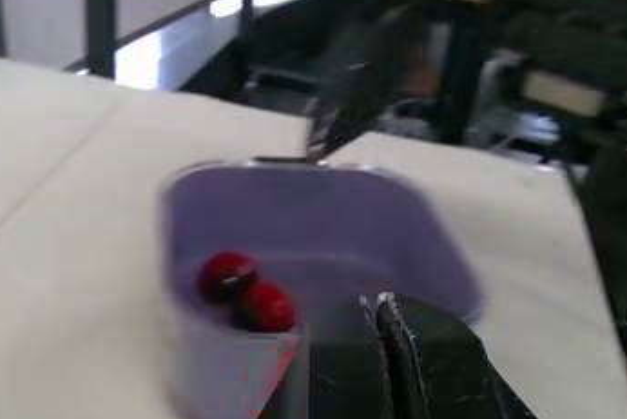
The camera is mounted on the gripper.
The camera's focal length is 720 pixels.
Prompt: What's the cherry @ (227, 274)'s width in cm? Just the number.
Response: 3.0

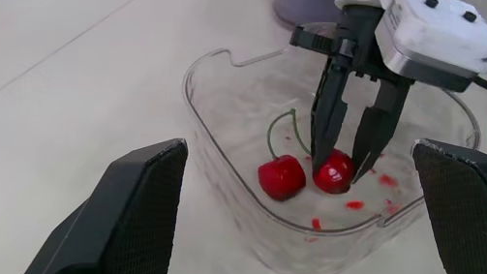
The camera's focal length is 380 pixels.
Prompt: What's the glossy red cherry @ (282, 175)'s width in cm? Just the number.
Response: 3.0

